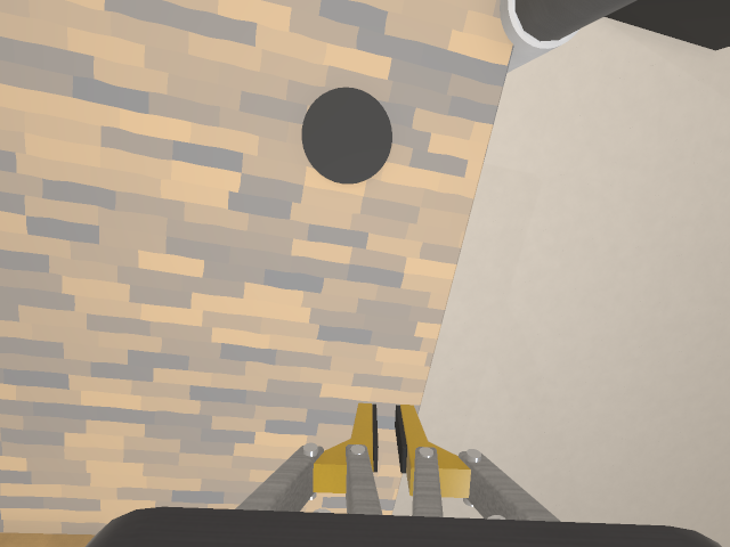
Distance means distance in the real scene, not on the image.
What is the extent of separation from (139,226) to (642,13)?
1644mm

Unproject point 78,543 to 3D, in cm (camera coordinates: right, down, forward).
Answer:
(-38.2, 35.9, 48.0)

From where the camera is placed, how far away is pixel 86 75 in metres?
0.348

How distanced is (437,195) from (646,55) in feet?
4.895

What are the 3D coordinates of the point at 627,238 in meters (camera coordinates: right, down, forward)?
(1.112, -0.147, 1.524)

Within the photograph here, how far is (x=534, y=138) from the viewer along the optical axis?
4.462 ft

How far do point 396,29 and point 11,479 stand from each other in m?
0.705

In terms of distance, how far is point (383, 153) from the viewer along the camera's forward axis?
39.7 centimetres

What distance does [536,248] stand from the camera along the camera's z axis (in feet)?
4.877

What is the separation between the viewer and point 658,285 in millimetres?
1607

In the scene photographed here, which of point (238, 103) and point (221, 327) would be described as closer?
point (238, 103)

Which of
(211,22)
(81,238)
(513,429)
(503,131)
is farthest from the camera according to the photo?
(513,429)

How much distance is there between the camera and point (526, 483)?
184.0 cm

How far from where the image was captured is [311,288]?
17.09 inches

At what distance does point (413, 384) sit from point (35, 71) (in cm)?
53.1

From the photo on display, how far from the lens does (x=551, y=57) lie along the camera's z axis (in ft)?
4.225

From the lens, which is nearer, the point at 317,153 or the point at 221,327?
the point at 317,153
